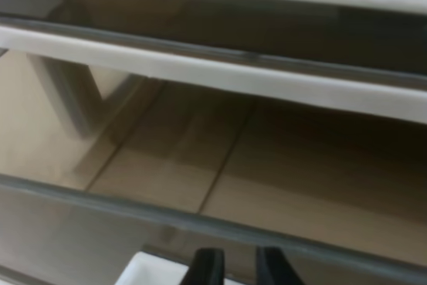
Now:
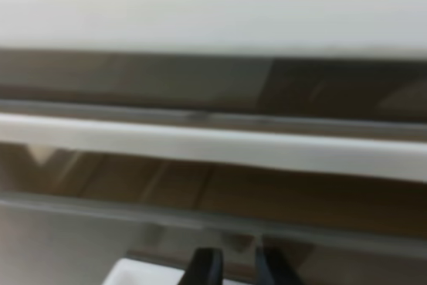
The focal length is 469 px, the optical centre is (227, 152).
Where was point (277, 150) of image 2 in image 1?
[315, 90]
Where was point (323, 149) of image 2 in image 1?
[352, 92]
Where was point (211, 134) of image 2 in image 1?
[265, 73]
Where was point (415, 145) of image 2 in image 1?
[424, 94]
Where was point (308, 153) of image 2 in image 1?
[339, 94]
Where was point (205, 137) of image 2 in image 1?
[259, 75]
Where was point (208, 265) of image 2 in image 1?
on the gripper
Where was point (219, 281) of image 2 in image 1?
on the gripper
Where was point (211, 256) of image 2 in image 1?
on the gripper
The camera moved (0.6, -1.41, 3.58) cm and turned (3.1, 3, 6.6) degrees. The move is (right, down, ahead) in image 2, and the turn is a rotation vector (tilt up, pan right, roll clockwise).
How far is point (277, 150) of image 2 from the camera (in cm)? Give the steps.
Match in image 1: (315, 90)
Lens distortion: small
Without the rotation = (315, 90) rotated by (-3.1, -3, -6.6) degrees = (283, 108)
Disparity in y = 108 - 150 = -42 px
Pixels from centre = 108 - 152 = -44 px
Depth = (focal length * move down - pixels from centre * move ahead) / disparity = (469 * (-1.41) - (-44) * 3.58) / (-42) = (-661.29 - (-157.52)) / (-42) = -503.77 / (-42) = 12.0 cm
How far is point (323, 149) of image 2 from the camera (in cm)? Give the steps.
Match in image 1: (352, 92)
Lens distortion: small
Without the rotation = (352, 92) rotated by (-3.1, -3, -6.6) degrees = (319, 106)
Disparity in y = 106 - 149 = -43 px
Pixels from centre = 106 - 152 = -46 px
Depth = (focal length * move down - pixels from centre * move ahead) / disparity = (469 * (-1.41) - (-46) * 3.58) / (-43) = (-661.29 - (-164.68)) / (-43) = -496.61 / (-43) = 11.5 cm
